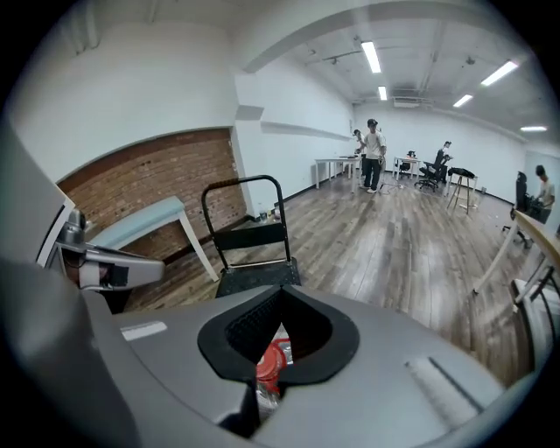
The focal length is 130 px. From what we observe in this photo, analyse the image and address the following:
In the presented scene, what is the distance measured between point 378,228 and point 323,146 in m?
2.864

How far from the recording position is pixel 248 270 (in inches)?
37.22

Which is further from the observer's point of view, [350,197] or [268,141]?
[350,197]

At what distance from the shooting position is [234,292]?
0.782 meters

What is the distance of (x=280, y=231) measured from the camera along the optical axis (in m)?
0.828

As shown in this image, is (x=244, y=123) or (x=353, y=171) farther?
(x=353, y=171)

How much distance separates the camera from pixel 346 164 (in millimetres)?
4668

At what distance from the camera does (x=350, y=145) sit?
4902 mm

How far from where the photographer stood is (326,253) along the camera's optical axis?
1.239 m

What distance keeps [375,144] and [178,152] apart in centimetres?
331.7

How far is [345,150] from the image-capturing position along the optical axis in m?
4.537

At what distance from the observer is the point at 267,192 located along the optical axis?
2.008m

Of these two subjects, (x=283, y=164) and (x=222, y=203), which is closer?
(x=222, y=203)

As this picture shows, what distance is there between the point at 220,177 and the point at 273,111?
1.416 m

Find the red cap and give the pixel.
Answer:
(270,360)

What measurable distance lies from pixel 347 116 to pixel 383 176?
8.862ft

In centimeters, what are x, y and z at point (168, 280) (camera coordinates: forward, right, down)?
(108.0, -121.9, 64.0)

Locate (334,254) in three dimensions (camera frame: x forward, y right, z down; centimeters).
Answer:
(121.2, 51.9, 32.5)
